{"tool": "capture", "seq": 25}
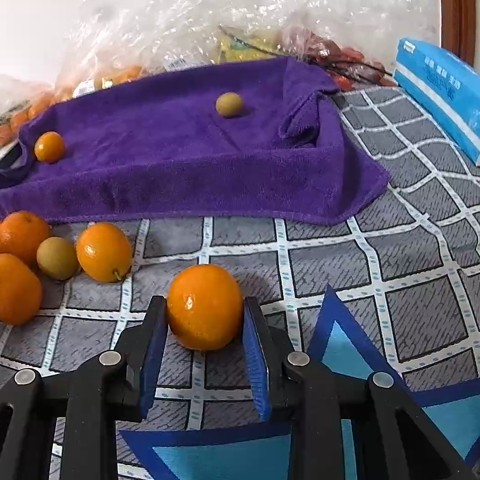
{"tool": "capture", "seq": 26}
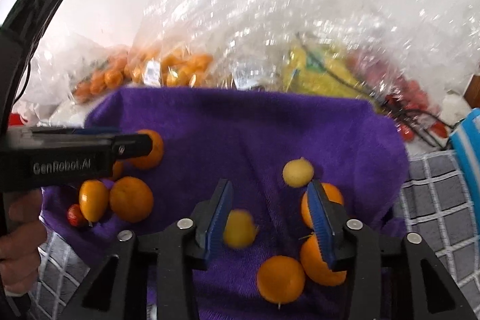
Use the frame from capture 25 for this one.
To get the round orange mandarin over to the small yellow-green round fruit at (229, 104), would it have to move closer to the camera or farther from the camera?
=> farther
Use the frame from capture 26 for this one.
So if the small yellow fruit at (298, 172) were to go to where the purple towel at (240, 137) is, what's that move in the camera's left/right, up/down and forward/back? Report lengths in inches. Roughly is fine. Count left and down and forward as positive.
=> [2, -1, 2]
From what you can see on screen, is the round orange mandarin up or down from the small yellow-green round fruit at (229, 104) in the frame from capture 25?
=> down
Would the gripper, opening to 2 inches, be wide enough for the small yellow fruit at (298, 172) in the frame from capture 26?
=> Yes.
